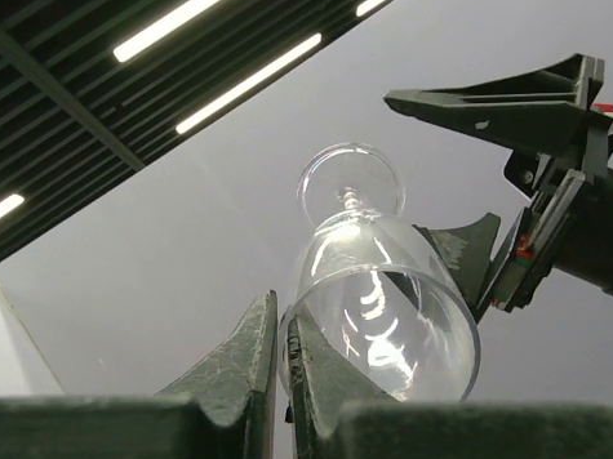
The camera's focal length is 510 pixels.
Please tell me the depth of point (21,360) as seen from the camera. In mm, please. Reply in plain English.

Roughly 719 mm.

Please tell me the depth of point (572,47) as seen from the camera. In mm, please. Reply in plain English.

Roughly 885 mm.

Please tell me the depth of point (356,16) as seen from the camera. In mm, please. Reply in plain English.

Roughly 3450 mm.

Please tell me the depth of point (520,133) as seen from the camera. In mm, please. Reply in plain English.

Roughly 216 mm.

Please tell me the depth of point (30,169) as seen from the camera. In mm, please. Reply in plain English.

Roughly 2764 mm.

